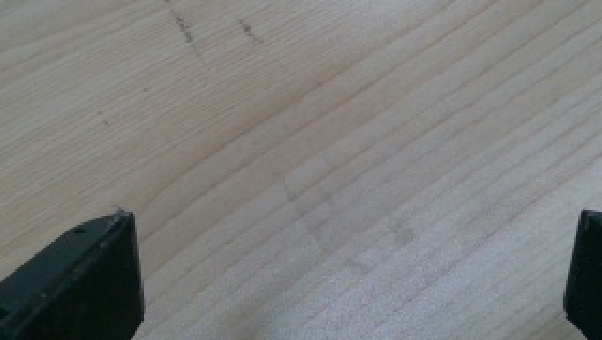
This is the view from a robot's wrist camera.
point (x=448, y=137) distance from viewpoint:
148 millimeters
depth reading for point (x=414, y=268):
130 millimeters
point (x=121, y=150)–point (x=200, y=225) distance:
45 millimeters
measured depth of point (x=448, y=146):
147 millimeters
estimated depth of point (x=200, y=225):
148 millimeters
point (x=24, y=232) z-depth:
159 millimeters
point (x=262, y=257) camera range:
139 millimeters
